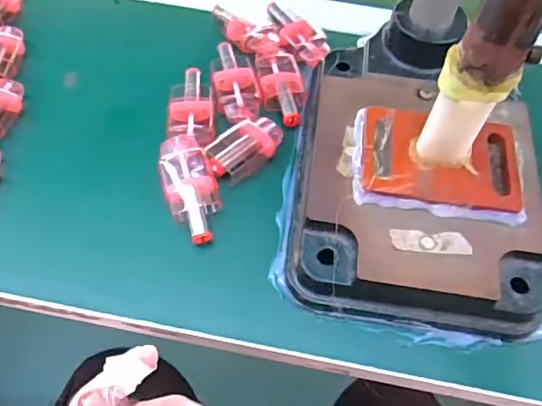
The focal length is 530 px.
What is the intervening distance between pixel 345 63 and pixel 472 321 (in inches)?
8.41

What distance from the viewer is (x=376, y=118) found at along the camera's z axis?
0.36 metres

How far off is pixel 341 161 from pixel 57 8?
0.30 m

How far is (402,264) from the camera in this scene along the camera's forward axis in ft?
1.04

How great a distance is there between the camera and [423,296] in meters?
0.32

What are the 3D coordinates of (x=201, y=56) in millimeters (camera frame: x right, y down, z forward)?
(-64, -134, 481)

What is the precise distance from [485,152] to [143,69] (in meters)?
0.29

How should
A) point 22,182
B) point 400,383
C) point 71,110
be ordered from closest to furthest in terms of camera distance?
point 400,383 → point 22,182 → point 71,110

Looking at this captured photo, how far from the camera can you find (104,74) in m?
0.45

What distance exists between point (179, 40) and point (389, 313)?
1.017 feet

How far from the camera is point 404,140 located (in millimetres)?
351

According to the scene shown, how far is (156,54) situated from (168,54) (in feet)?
0.04

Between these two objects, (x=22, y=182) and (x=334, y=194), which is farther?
(x=22, y=182)

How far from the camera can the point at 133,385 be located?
0.26 metres

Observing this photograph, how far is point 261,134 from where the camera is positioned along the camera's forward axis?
0.39 m

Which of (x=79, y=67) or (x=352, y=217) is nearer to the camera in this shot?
(x=352, y=217)

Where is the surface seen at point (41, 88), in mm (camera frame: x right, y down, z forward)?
(-185, -92, 424)

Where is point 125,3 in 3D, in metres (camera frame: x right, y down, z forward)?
(-0.135, -0.185, 0.488)

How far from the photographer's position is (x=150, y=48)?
1.561 ft

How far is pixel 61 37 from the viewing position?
1.484 feet

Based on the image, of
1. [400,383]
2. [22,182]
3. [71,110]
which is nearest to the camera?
[400,383]

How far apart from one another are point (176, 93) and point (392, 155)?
17.2cm

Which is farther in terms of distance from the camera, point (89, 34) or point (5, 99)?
point (89, 34)
